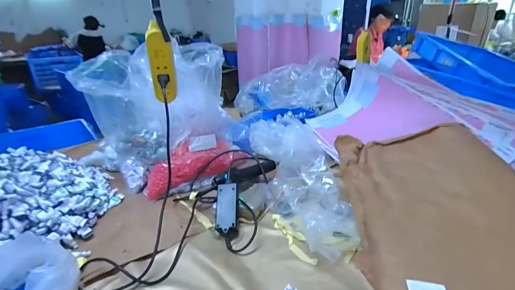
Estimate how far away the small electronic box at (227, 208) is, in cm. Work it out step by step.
Edge pixels: (228, 183), (225, 233)
Physical span ≈ 12.2 cm
Apparent span = √((228 - 225)² + (233 - 183)²) = 50 px
Focal length ≈ 290 px
Depth = focal length · physical span / apparent span = 290 · 12.2 / 50 = 70.8 cm
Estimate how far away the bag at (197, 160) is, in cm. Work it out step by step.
Edge pixels: (144, 194), (245, 153)
Physical span ≈ 33.6 cm
Apparent span = √((245 - 144)² + (194 - 153)²) = 109 px
Depth = focal length · physical span / apparent span = 290 · 33.6 / 109 = 89.4 cm
